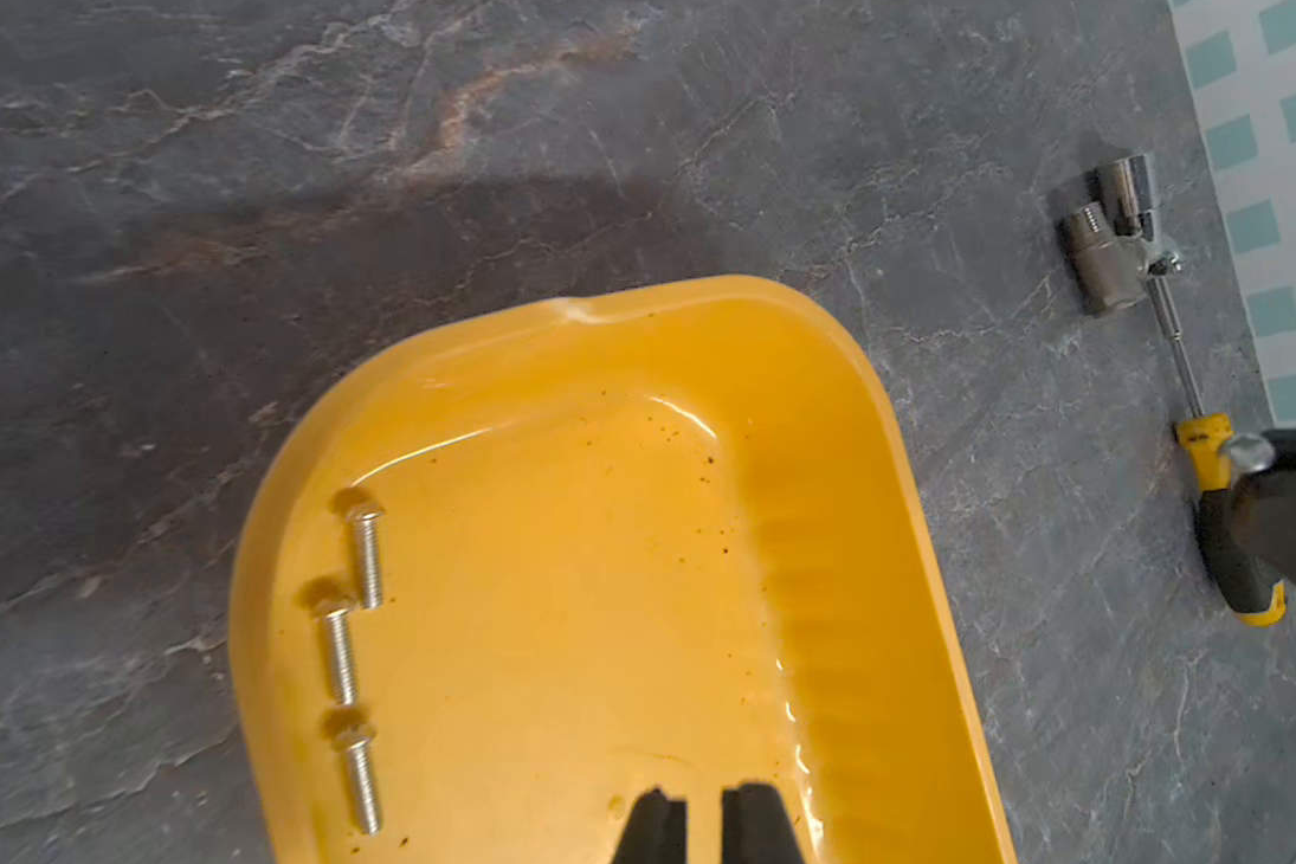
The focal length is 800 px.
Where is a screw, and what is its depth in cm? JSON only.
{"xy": [354, 740], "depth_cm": 18.8}
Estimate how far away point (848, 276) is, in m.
0.315
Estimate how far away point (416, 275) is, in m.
0.218
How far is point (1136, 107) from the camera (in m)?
0.486
